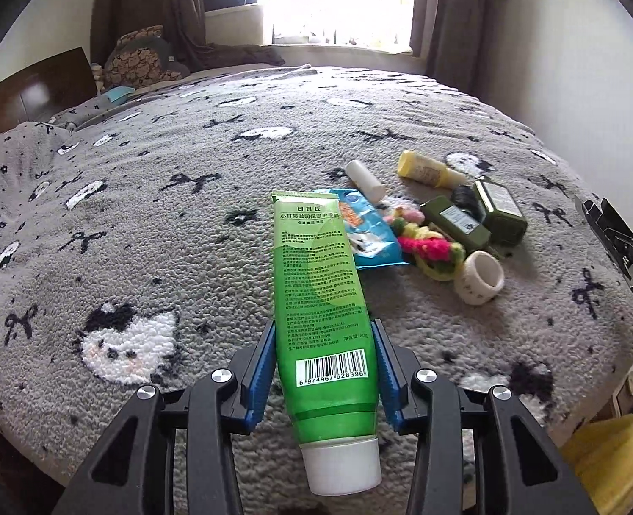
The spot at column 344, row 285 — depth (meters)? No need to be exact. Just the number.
0.12
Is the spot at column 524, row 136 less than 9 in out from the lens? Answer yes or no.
no
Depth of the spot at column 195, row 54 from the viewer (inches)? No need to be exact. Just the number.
42
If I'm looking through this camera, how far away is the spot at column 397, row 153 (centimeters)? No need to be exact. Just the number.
32
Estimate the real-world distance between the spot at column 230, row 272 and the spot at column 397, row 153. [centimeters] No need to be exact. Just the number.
27
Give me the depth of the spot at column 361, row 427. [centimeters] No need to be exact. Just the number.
8
